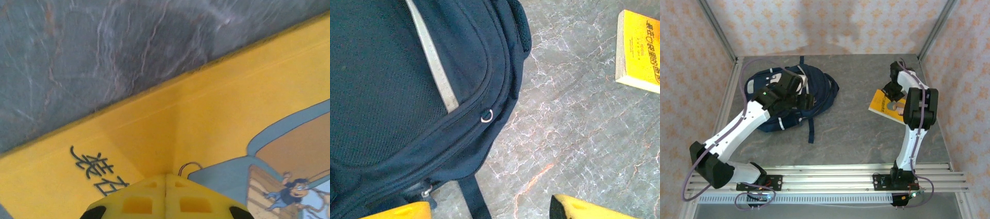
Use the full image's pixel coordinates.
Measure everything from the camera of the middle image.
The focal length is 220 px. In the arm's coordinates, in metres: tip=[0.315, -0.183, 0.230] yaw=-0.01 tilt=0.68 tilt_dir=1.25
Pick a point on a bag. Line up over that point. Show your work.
Bag: pixel (380, 77)
Spot straight below the gripper: (454, 181)
Offset right in the image ≈ -0.079 m
Offset up in the image ≈ 0.103 m
Image right, in the arm's axes = (cos(yaw), sin(yaw)) = (cos(-0.01), sin(-0.01)) = (1.000, -0.010)
Image up, in the arm's axes = (-sin(yaw), cos(yaw)) = (0.010, 1.000)
Move = offset right · image right + offset up · image up = -0.079 · (1.000, -0.010) + 0.103 · (0.010, 1.000) = (-0.078, 0.104) m
Target = tip + move = (0.315, -0.183) + (-0.078, 0.104) = (0.237, -0.079) m
Distance to move = √((-0.078)² + 0.104²) = 0.130 m
Lined up already (within 0.02 m)? 0.130 ≥ 0.02, so no
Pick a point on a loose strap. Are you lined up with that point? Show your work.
Loose strap: pixel (478, 213)
Spot straight below the gripper: (454, 181)
Offset right in the image ≈ 0.033 m
Offset up in the image ≈ -0.044 m
Image right, in the arm's axes = (cos(yaw), sin(yaw)) = (cos(-0.01), sin(-0.01)) = (1.000, -0.010)
Image up, in the arm's axes = (-sin(yaw), cos(yaw)) = (0.010, 1.000)
Move = offset right · image right + offset up · image up = 0.033 · (1.000, -0.010) + (-0.044) · (0.010, 1.000) = (0.033, -0.044) m
Target = tip + move = (0.315, -0.183) + (0.033, -0.044) = (0.348, -0.227) m
Distance to move = √(0.033² + (-0.044)²) = 0.055 m
Lined up (within 0.02 m)? 0.055 ≥ 0.02, so no
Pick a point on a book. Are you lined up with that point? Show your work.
Book: pixel (643, 50)
Spot straight below the gripper: (454, 181)
Offset right in the image ≈ 0.336 m
Offset up in the image ≈ 0.225 m
Image right, in the arm's axes = (cos(yaw), sin(yaw)) = (cos(-0.01), sin(-0.01)) = (1.000, -0.010)
Image up, in the arm's axes = (-sin(yaw), cos(yaw)) = (0.010, 1.000)
Move = offset right · image right + offset up · image up = 0.336 · (1.000, -0.010) + 0.225 · (0.010, 1.000) = (0.338, 0.222) m
Target = tip + move = (0.315, -0.183) + (0.338, 0.222) = (0.653, 0.039) m
Distance to move = √(0.338² + 0.222²) = 0.404 m
Lined up (within 0.02 m)? 0.404 ≥ 0.02, so no
